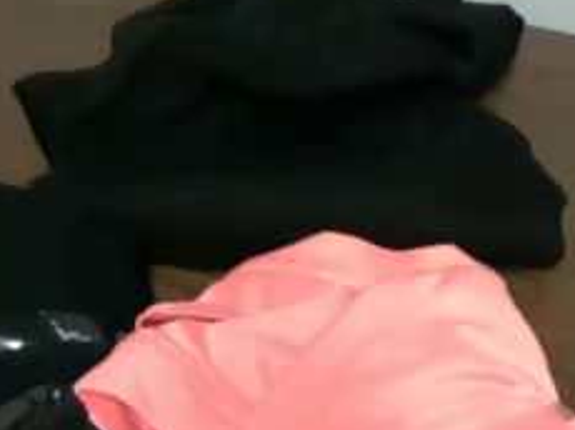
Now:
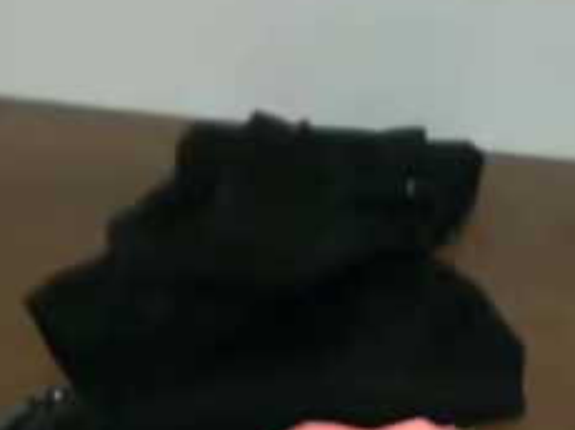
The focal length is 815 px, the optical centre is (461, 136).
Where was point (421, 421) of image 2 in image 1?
[449, 247]
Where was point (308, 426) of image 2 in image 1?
[324, 236]
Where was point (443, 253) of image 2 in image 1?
[478, 102]
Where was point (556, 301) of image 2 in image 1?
out of view
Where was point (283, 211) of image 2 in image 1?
[309, 25]
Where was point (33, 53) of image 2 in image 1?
out of view
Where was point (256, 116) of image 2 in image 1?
out of view
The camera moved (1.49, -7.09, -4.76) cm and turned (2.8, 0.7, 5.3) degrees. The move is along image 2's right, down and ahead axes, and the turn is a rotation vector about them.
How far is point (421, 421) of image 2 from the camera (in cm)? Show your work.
Same point in image 1: (449, 247)
Lens distortion: small
With the camera's turn undone = (449, 247) rotated by (-2.8, -0.7, -5.3) degrees = (451, 289)
Disparity in y = 289 − 421 = -132 px
Pixels from centre = 289 − 136 = 153 px
Depth = (focal length × move down − pixels from centre × move ahead) ÷ disparity = (815 × (-7.09) − 153 × (-4.76)) ÷ (-132) = (-5778.35 − (-728.28)) ÷ (-132) = -5050.07 ÷ (-132) = 38.3 cm
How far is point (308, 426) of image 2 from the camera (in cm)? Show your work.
Same point in image 1: (324, 236)
Lens distortion: small
With the camera's turn undone = (324, 236) rotated by (-2.8, -0.7, -5.3) degrees = (324, 290)
Disparity in y = 290 − 426 = -136 px
Pixels from centre = 290 − 136 = 154 px
Depth = (focal length × move down − pixels from centre × move ahead) ÷ disparity = (815 × (-7.09) − 154 × (-4.76)) ÷ (-136) = (-5778.35 − (-733.04)) ÷ (-136) = -5045.31 ÷ (-136) = 37.1 cm
